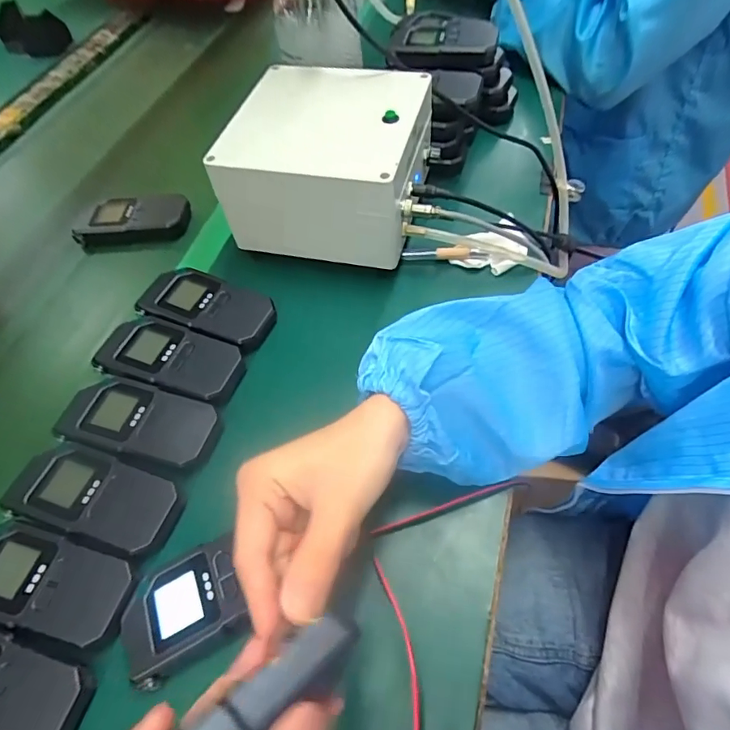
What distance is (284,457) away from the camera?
247 mm

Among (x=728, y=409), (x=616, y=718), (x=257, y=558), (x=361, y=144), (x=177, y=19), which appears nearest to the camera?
(x=257, y=558)

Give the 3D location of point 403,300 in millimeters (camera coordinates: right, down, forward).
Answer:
(36, -59, 440)

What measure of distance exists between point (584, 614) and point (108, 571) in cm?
37.9

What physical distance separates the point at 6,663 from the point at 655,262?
47.2 cm

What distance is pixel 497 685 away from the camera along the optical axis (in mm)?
392

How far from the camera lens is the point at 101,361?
1.284 feet

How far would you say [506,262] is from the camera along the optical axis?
0.435 metres

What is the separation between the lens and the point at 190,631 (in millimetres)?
273

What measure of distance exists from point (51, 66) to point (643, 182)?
0.917 metres

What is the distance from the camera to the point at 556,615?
15.83 inches

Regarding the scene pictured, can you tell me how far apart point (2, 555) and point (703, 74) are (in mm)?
912

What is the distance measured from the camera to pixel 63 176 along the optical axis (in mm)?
684

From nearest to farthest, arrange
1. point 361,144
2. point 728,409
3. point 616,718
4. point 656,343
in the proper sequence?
point 728,409, point 656,343, point 616,718, point 361,144

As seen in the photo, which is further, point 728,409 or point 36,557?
point 36,557

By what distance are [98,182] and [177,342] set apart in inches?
17.60

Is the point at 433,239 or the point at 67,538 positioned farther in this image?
the point at 433,239

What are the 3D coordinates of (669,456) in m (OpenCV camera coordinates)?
(0.189, 0.057, 0.288)

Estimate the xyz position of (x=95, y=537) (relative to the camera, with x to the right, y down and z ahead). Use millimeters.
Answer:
(-180, 116, 314)

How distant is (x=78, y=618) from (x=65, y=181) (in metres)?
0.630

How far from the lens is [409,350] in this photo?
28.1 cm

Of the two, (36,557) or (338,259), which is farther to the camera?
(338,259)

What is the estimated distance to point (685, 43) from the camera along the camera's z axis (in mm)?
566
